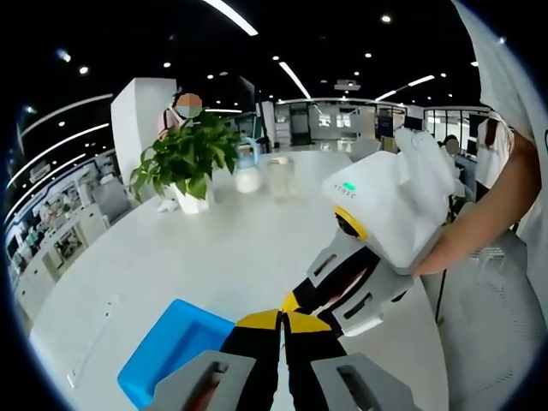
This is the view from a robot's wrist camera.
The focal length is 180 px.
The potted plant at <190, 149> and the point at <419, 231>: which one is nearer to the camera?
The point at <419, 231>
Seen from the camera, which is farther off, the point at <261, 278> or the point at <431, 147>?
The point at <261, 278>
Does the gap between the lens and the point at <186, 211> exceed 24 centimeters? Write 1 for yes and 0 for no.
1
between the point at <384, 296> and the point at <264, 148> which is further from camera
The point at <264, 148>
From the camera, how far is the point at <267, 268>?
32.7 centimeters
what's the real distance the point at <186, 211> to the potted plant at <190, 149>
25.8 centimeters
